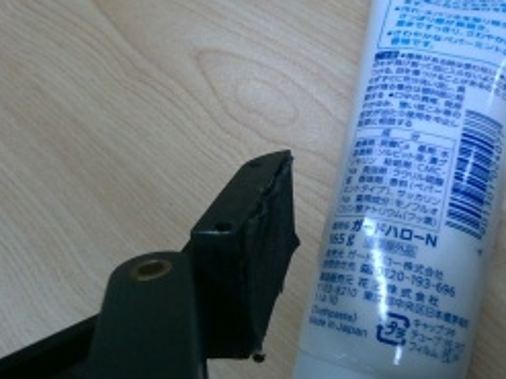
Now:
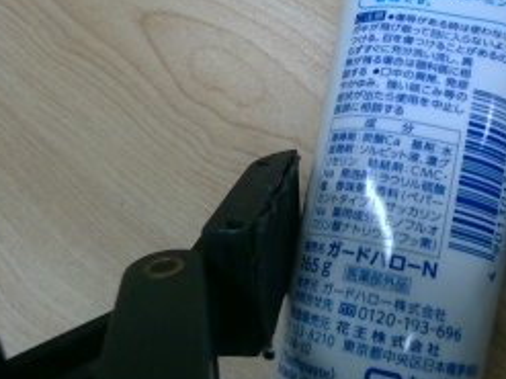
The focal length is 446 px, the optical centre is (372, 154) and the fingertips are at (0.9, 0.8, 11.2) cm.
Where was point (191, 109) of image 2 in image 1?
[234, 127]
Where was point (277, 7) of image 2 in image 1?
[309, 49]
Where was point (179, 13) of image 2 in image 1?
[228, 51]
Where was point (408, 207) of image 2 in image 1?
[414, 193]
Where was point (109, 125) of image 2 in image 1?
[165, 139]
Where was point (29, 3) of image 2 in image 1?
[105, 40]
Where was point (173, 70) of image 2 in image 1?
[220, 96]
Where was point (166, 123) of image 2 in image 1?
[213, 139]
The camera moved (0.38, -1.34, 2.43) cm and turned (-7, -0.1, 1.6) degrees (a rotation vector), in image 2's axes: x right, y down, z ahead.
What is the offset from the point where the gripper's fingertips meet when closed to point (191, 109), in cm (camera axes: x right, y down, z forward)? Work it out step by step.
Match in image 1: (234, 127)
Lens distortion: small
Corrected for the turn = (234, 127) rotated by (7, 0.1, -1.6) degrees = (231, 76)
Parallax in x = 231 - 191 = 40 px
Pixels from centre = 231 - 372 = -141 px
Depth = (focal length * move right - pixels from centre * move ahead) / parallax = (446 * 0.38 - (-141) * 2.43) / 40 = (169.48 - (-342.63)) / 40 = 512.11 / 40 = 12.8 cm
Right of the camera = (x - centre x) * depth / focal length = (191 - 372) * 12.8 / 446 = -5.2 cm
Down from the camera = (y - centre y) * depth / focal length = (109 - 154) * 12.8 / 446 = -1.3 cm
Offset = (right, down, depth) - fingertips = (-5.2, -1.3, 12.8) - (0.9, 0.8, 11.2) = (-6.1, -2.1, 1.6) cm
Between the fingers? no
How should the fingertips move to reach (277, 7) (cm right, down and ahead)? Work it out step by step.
Match in image 1: (309, 49)
Lens distortion: small
Corrected for the turn = (309, 49) rotated by (7, 0.1, -1.6) degrees = (304, -9)
Parallax in x = 304 - 277 = 27 px
Pixels from centre = 304 - 372 = -68 px
Depth = (focal length * move right - pixels from centre * move ahead) / parallax = (446 * 0.38 - (-68) * 2.43) / 27 = (169.48 - (-165.24)) / 27 = 334.72 / 27 = 12.4 cm
Right of the camera = (x - centre x) * depth / focal length = (277 - 372) * 12.4 / 446 = -2.6 cm
Down from the camera = (y - centre y) * depth / focal length = (7 - 154) * 12.4 / 446 = -4.1 cm
Offset = (right, down, depth) - fingertips = (-2.6, -4.1, 12.4) - (0.9, 0.8, 11.2) = (-3.5, -4.9, 1.2) cm
Between the fingers? no
